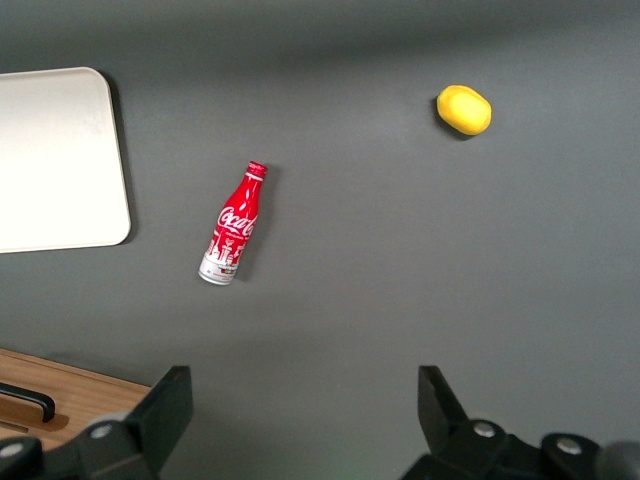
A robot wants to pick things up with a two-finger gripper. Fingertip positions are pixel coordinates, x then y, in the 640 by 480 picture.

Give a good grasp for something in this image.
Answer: [[446, 132], [477, 89]]

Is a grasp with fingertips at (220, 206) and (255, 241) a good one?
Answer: Yes

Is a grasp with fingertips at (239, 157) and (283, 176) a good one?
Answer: No

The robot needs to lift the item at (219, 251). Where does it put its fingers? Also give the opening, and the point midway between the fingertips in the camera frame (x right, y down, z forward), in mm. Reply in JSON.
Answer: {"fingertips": [[216, 213], [259, 232]], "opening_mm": 71, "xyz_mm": [-131, -26, 584]}

